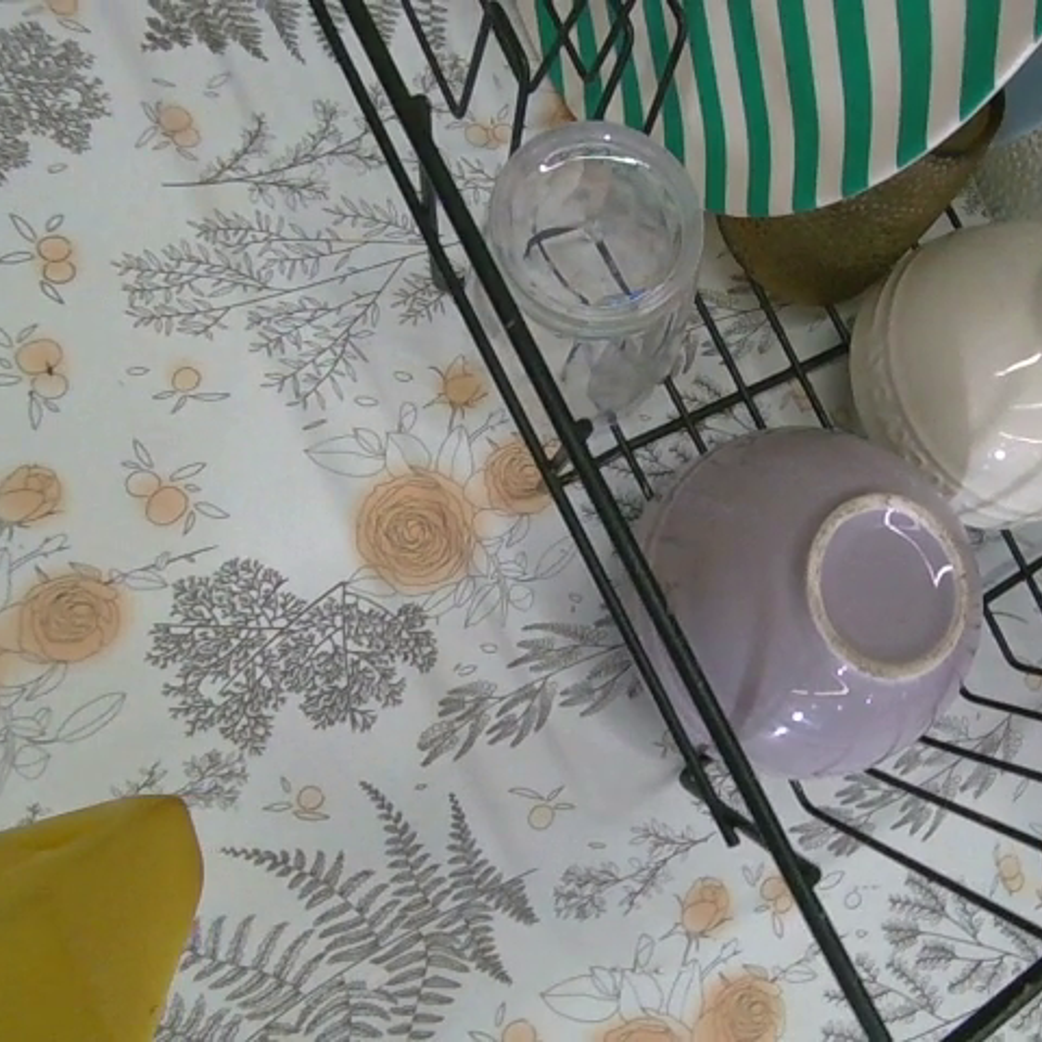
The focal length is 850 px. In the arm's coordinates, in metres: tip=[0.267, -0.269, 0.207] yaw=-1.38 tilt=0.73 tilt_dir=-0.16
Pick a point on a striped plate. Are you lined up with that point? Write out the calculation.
Striped plate: at (799, 103)
Where the gripper would land, going straight down: (438, 759)
Gap right in the image: about 0.091 m
Gap up in the image: about 0.191 m
Image right, in the arm's axes = (cos(yaw), sin(yaw)) = (cos(-1.38), sin(-1.38)) = (0.190, -0.982)
Image up, in the arm's axes = (-sin(yaw), cos(yaw)) = (0.982, 0.190)
Move = gap right * image right + gap up * image up = 0.091 * (0.190, -0.982) + 0.191 * (0.982, 0.190) = (0.205, -0.053) m
Target = tip + move = (0.267, -0.269) + (0.205, -0.053) = (0.472, -0.322) m
Length of the move = sqrt(0.205^2 + (-0.053)^2) = 0.212 m
Lined up (within 0.02 m)? 0.212 >= 0.02, so no
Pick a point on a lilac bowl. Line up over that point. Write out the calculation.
Lilac bowl: at (808, 558)
Where the gripper would land, going straight down: (438, 759)
Gap right in the image: about 0.085 m
Gap up in the image: about 0.053 m
Image right, in the arm's axes = (cos(yaw), sin(yaw)) = (cos(-1.38), sin(-1.38)) = (0.190, -0.982)
Image up, in the arm's axes = (-sin(yaw), cos(yaw)) = (0.982, 0.190)
Move = gap right * image right + gap up * image up = 0.085 * (0.190, -0.982) + 0.053 * (0.982, 0.190) = (0.068, -0.073) m
Target = tip + move = (0.267, -0.269) + (0.068, -0.073) = (0.335, -0.342) m
Length of the move = sqrt(0.068^2 + (-0.073)^2) = 0.100 m
Lined up before moving (within 0.02 m)? 0.100 >= 0.02, so no
